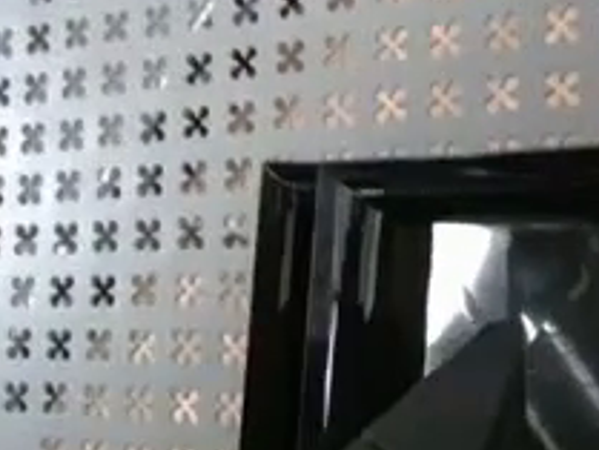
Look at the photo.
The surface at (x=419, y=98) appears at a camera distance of 19.9 centimetres.
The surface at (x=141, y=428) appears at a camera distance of 22.5 centimetres.
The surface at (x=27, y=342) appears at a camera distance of 25.0 centimetres.
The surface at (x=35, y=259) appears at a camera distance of 25.3 centimetres.
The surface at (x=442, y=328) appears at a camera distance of 14.3 centimetres.
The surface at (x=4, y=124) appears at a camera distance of 26.6 centimetres.
